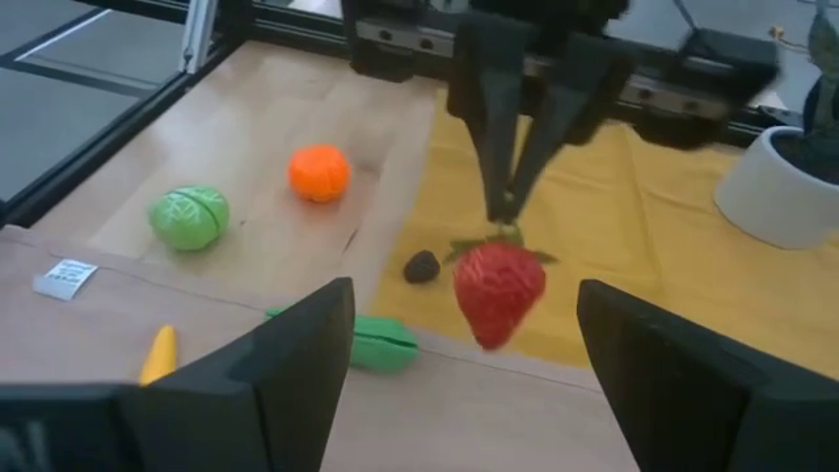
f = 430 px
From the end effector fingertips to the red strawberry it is 3.4 centimetres.
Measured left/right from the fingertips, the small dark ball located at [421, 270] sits 0.7 centimetres to the left.
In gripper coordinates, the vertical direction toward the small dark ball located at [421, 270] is down.
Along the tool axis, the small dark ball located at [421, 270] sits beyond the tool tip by 19.4 centimetres.
